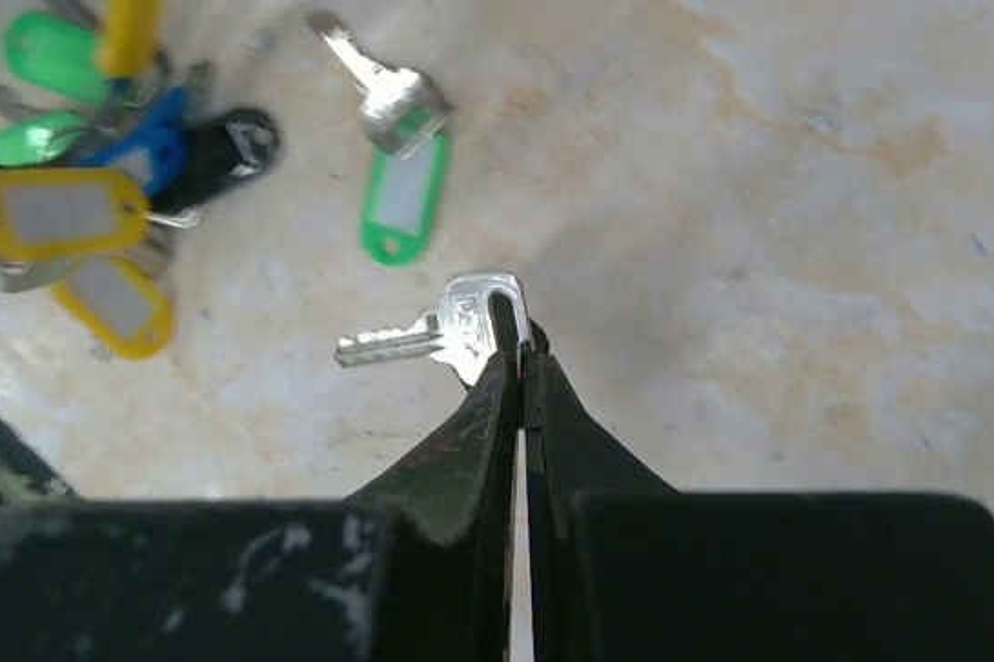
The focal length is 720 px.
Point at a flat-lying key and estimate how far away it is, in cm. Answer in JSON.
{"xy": [456, 333], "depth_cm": 16.8}
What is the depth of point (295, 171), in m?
0.225
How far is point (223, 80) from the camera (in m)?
0.224
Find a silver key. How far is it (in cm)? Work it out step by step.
Location: (394, 90)
Edges: (307, 18), (427, 137)
Span in the image = sqrt((427 - 307)**2 + (137 - 18)**2) = 169 px
Actual span ~ 5.3 cm
Distance from the camera = focal length * actual span / span in the image = 720 * 5.3 / 169 = 22.6 cm
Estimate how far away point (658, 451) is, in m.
0.223
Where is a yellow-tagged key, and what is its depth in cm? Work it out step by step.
Location: (33, 215)
Edges: (56, 168), (59, 255)
Span in the image = sqrt((59 - 56)**2 + (255 - 168)**2) = 87 px
Actual span ~ 2.1 cm
Distance from the camera = focal length * actual span / span in the image = 720 * 2.1 / 87 = 17.4 cm
